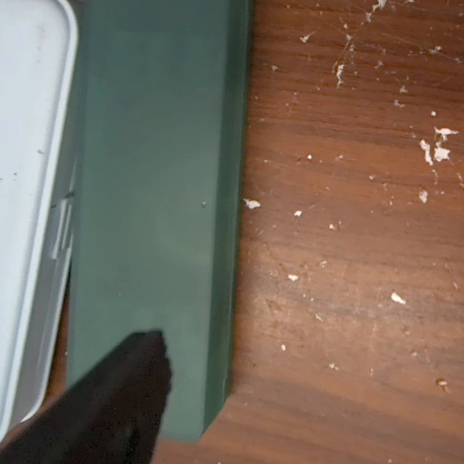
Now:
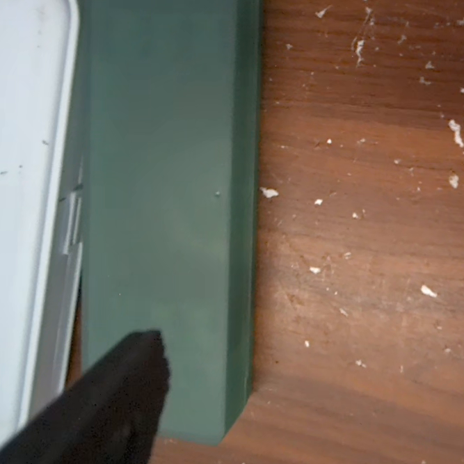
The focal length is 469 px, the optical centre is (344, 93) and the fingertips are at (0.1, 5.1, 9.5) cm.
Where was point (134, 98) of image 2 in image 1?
[127, 112]
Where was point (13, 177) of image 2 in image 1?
[8, 183]
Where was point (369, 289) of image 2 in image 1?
[343, 296]
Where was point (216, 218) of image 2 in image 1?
[201, 227]
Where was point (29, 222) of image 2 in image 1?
[21, 228]
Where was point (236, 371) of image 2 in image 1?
[215, 373]
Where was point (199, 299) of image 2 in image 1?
[182, 304]
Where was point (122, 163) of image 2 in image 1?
[114, 173]
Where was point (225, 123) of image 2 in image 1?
[213, 138]
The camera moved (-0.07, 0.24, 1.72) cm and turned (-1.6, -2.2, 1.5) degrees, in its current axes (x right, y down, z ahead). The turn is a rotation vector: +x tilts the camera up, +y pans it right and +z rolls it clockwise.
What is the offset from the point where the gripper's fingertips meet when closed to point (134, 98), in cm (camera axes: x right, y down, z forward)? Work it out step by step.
Match in image 1: (127, 112)
Lens distortion: small
Without the rotation = (127, 112) rotated by (1.6, 2.2, -1.5) degrees = (149, 104)
Disparity in x = 149 − 134 = 15 px
Pixels from centre = 149 − 344 = -195 px
Depth = (focal length × move right − pixels from centre × move ahead) ÷ disparity = (469 × (-0.07) − (-195) × 1.72) ÷ 15 = (-32.83 − (-335.4)) ÷ 15 = 302.57 ÷ 15 = 20.2 cm
Right of the camera = (x − centre x) × depth ÷ focal length = (134 − 344) × 20.2 ÷ 469 = -9.0 cm
Down from the camera = (y − centre y) × depth ÷ focal length = (98 − 93) × 20.2 ÷ 469 = 0.2 cm
Offset = (right, down, depth) − fingertips = (-9.0, 0.2, 20.2) − (0.1, 5.1, 9.5) = (-9.1, -4.9, 10.7) cm
Is that point where the fingertips would close? no
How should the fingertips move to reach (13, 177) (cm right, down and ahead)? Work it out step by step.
Match in image 1: (8, 183)
Lens distortion: small
Without the rotation = (8, 183) rotated by (1.6, 2.2, -1.5) degrees = (38, 176)
Disparity in x = 38 − 13 = 25 px
Pixels from centre = 38 − 344 = -306 px
Depth = (focal length × move right − pixels from centre × move ahead) ÷ disparity = (469 × (-0.07) − (-306) × 1.72) ÷ 25 = (-32.83 − (-526.32)) ÷ 25 = 493.49 ÷ 25 = 19.7 cm
Right of the camera ≈ -14.0 cm
Down from the camera ≈ 3.3 cm
Offset = (right, down, depth) − fingertips = (-14.0, 3.3, 19.7) − (0.1, 5.1, 9.5) = (-14.1, -1.8, 10.2) cm
Is that point where the fingertips would close? no
